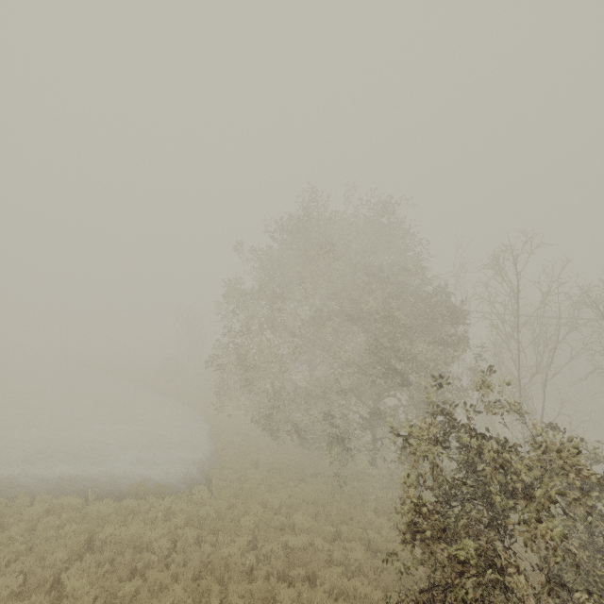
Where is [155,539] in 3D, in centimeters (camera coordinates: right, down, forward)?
(-410, 663, 844)

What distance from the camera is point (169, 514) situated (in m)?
9.75

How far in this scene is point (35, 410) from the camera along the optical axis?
20828mm

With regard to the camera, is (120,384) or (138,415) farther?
(120,384)

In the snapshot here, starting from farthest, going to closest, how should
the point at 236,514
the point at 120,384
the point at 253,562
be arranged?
the point at 120,384 > the point at 236,514 > the point at 253,562

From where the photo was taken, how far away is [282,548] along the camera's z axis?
8898 millimetres

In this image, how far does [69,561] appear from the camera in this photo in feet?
23.8

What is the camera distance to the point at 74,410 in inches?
883

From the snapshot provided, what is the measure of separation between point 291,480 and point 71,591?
931 centimetres

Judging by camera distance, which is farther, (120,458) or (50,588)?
(120,458)

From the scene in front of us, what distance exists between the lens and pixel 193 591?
23.0 ft

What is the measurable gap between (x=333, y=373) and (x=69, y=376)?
34.5 meters

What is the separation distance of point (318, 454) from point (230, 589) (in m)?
12.2

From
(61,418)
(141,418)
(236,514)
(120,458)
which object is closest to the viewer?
(236,514)

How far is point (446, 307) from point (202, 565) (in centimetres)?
1336

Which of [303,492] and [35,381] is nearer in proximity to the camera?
[303,492]

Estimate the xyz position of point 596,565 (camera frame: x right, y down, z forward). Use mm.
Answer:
(6905, 6175, 7070)

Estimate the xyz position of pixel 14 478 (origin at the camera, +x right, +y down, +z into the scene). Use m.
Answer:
(-10.45, 6.44, 10.98)

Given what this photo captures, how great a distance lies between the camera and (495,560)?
17.3 feet

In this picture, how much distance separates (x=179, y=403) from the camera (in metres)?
29.1

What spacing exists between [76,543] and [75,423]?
1493 centimetres
